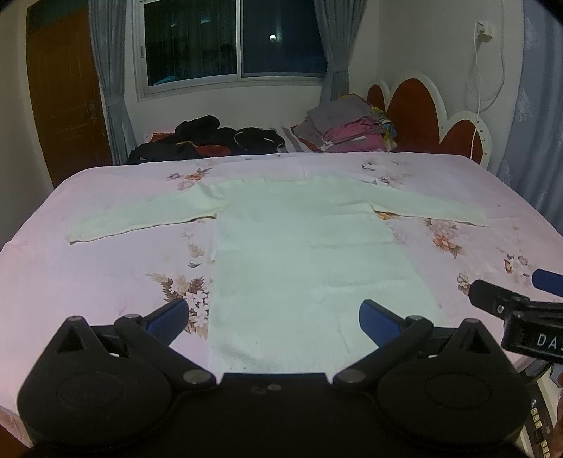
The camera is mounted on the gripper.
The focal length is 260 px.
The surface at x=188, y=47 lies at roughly 1.67 meters from the camera.
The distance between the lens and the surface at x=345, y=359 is 0.32 meters.
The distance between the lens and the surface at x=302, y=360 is 0.32 meters.
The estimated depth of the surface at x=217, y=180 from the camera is 0.72 meters.
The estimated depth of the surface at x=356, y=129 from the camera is 1.61 meters.
